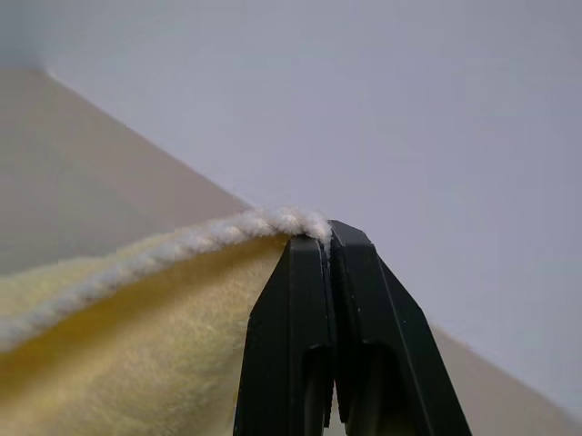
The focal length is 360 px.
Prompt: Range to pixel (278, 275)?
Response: 7.5 cm

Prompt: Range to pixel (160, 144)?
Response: 66.6 cm

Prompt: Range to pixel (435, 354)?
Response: 6.2 cm

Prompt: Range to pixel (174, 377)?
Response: 8.8 cm

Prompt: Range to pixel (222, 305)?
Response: 9.3 cm

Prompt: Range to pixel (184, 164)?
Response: 71.8 cm

